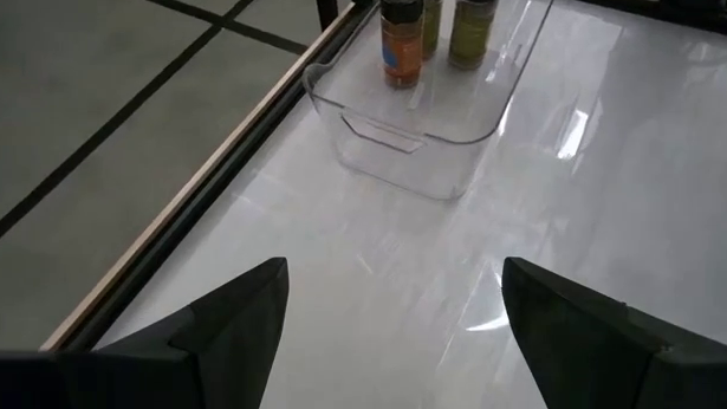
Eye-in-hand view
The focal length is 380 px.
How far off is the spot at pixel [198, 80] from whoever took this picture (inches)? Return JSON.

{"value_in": 67.7}

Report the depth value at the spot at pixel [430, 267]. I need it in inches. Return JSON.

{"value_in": 13.7}

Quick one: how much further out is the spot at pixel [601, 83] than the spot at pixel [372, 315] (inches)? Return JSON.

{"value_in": 4.3}

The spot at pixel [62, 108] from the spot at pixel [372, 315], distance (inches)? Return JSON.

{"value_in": 78.8}

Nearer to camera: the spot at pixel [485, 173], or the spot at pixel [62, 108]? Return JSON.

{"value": "spot at pixel [485, 173]"}

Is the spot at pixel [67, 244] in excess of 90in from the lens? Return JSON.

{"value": false}

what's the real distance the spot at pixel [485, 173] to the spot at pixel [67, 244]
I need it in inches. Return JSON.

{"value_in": 60.4}

